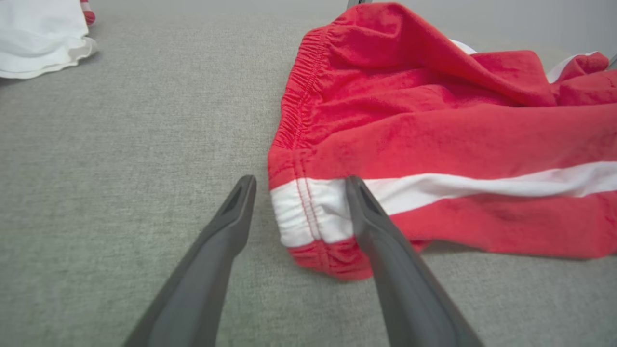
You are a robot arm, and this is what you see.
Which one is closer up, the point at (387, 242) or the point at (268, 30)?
the point at (387, 242)
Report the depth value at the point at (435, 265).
0.123 meters
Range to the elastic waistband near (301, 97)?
0.163 meters
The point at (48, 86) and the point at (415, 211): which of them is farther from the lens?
the point at (48, 86)
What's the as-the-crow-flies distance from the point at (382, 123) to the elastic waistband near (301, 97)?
0.062 meters
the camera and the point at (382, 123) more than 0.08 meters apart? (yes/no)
yes
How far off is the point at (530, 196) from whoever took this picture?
0.131 meters
